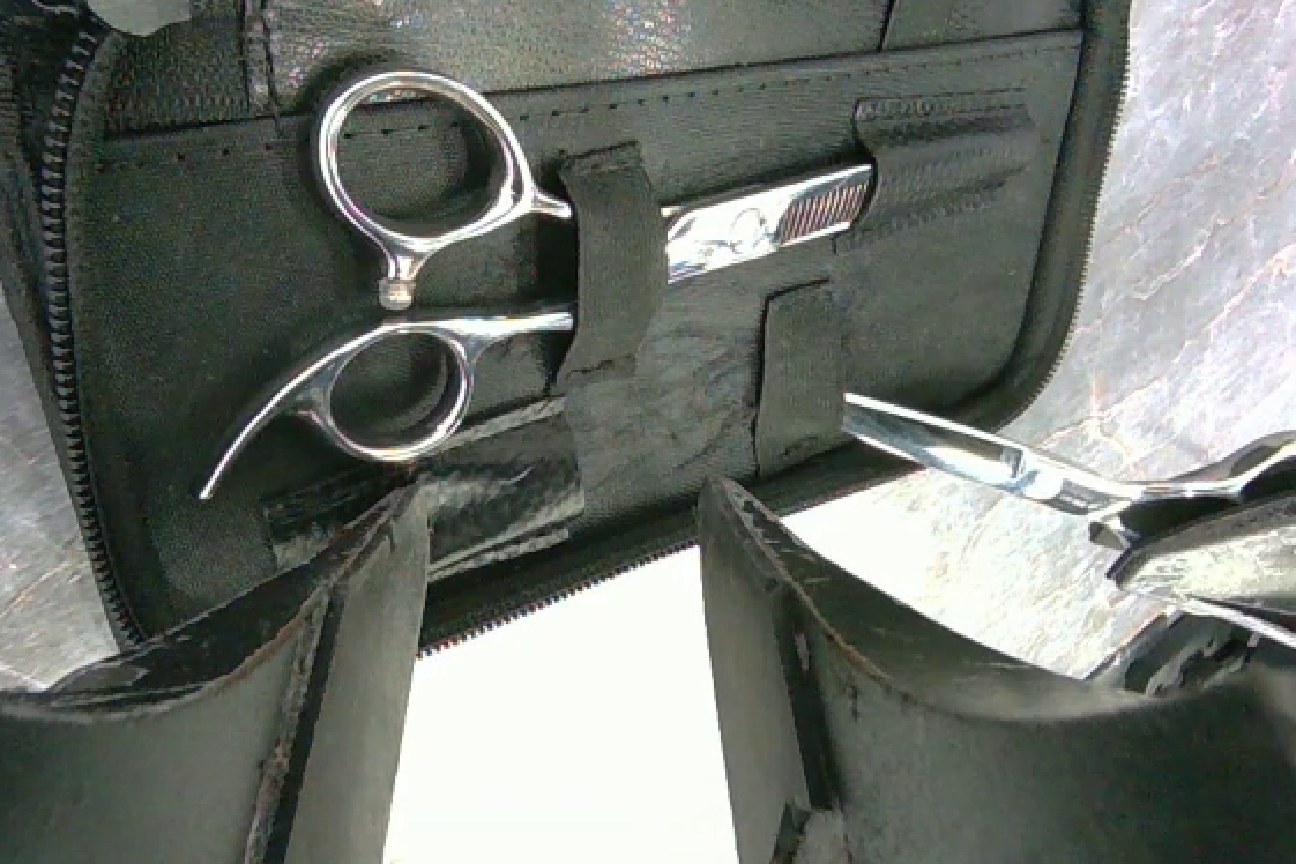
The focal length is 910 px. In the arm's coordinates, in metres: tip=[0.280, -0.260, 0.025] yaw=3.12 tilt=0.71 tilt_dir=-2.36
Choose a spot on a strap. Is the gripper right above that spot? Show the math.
Strap: pixel (620, 227)
Going straight down, the gripper lands at: (538, 486)
Gap right in the image ~ 0.017 m
Gap up in the image ~ 0.042 m
Image right, in the arm's axes = (cos(yaw), sin(yaw)) = (cos(3.12), sin(3.12)) = (-1.000, 0.022)
Image up, in the arm's axes = (-sin(yaw), cos(yaw)) = (-0.022, -1.000)
Move = gap right * image right + gap up * image up = 0.017 * (-1.000, 0.022) + 0.042 * (-0.022, -1.000) = (-0.018, -0.042) m
Goal = tip + move = (0.280, -0.260) + (-0.018, -0.042) = (0.262, -0.302) m
Distance to move = sqrt((-0.018)**2 + (-0.042)**2) = 0.046 m
Lined up (within 0.02 m)? 0.046 >= 0.02, so no
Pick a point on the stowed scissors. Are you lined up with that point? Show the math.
Stowed scissors: pixel (733, 227)
Going straight down, the gripper lands at: (538, 486)
Gap right in the image ~ 0.041 m
Gap up in the image ~ 0.040 m
Image right, in the arm's axes = (cos(yaw), sin(yaw)) = (cos(3.12), sin(3.12)) = (-1.000, 0.022)
Image up, in the arm's axes = (-sin(yaw), cos(yaw)) = (-0.022, -1.000)
Move = gap right * image right + gap up * image up = 0.041 * (-1.000, 0.022) + 0.040 * (-0.022, -1.000) = (-0.042, -0.039) m
Goal = tip + move = (0.280, -0.260) + (-0.042, -0.039) = (0.238, -0.299) m
Distance to move = sqrt((-0.042)**2 + (-0.039)**2) = 0.057 m
Lined up (within 0.02 m)? 0.057 >= 0.02, so no
